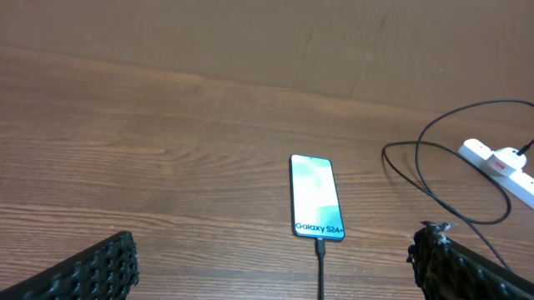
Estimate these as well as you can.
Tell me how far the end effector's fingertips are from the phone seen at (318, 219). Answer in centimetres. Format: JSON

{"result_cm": 31.6}

